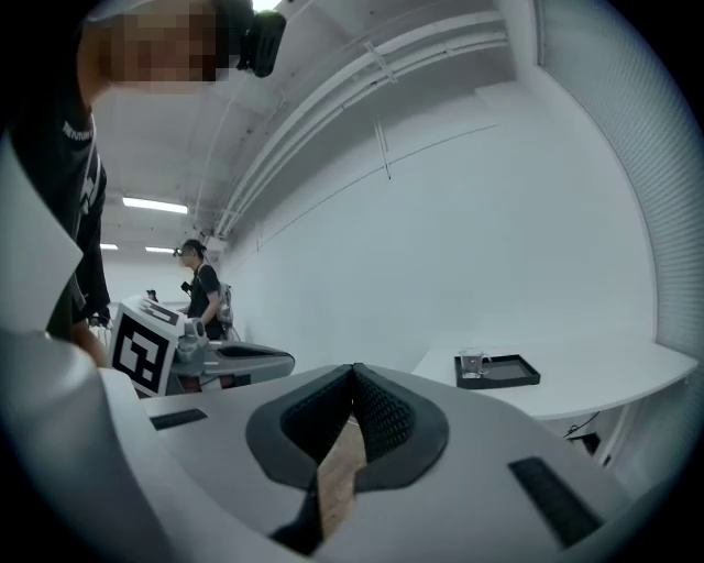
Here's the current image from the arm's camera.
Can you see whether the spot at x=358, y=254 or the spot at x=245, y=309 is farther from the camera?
The spot at x=245, y=309
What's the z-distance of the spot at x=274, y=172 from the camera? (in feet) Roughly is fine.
Around 6 feet
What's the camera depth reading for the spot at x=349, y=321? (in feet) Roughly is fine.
Around 4 feet
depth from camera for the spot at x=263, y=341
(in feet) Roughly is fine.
Around 8 feet
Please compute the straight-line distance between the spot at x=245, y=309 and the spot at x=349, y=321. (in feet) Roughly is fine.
Around 8 feet
